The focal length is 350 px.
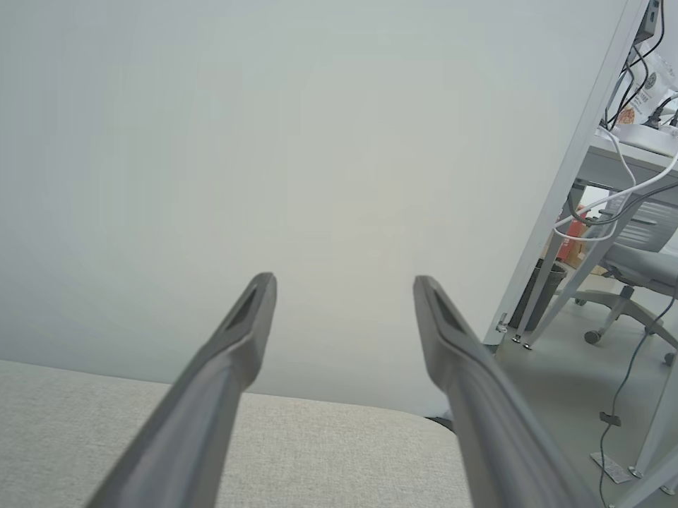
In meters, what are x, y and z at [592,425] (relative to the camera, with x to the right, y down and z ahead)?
(1.021, 0.694, 1.391)

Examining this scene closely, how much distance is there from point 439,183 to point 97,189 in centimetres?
49.0

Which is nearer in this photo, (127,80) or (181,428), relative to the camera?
(181,428)

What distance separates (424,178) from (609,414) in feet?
5.45

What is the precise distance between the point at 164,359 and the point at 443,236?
504mm

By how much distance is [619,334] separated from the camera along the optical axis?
2228 mm

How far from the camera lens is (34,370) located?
37.4cm

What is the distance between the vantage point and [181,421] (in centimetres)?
6.4

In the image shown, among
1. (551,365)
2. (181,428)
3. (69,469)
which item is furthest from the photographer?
(551,365)

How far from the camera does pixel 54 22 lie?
1.345 feet

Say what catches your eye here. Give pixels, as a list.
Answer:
- grey office chair (643, 275)

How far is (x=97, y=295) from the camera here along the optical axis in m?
0.54

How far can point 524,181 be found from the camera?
0.50m

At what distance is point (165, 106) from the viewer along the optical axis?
0.45 m

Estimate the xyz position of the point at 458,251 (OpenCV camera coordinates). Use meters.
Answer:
(0.183, -0.004, 0.540)

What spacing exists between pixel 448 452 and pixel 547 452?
0.43m

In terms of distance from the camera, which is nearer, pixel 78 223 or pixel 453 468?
pixel 453 468

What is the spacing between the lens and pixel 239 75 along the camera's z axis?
442 millimetres
